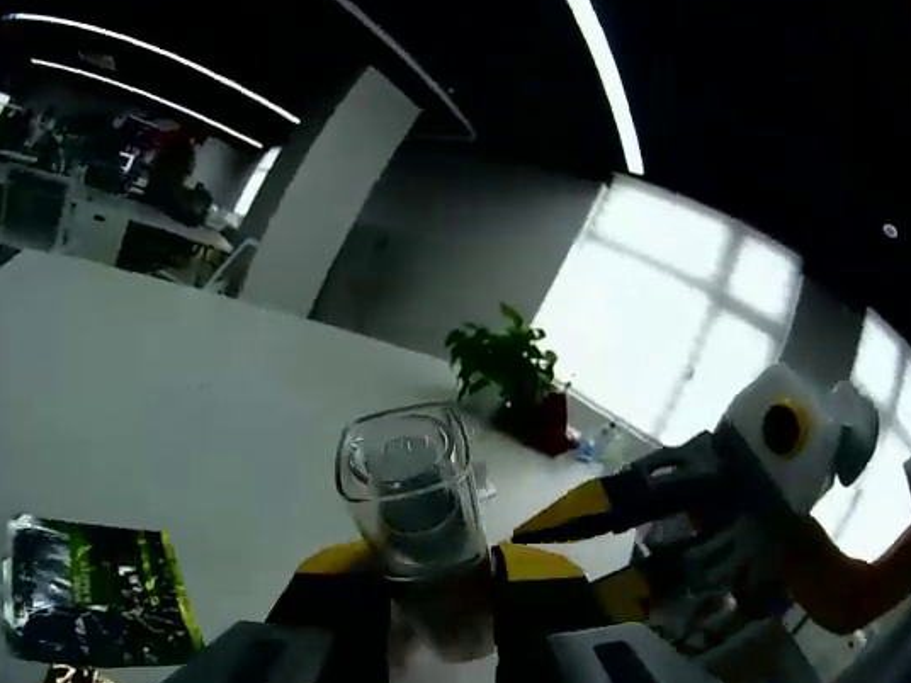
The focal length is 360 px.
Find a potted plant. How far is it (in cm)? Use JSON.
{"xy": [505, 362], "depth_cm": 104.9}
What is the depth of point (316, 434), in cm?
52.4
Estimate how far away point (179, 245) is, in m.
2.37
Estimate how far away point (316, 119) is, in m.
2.25
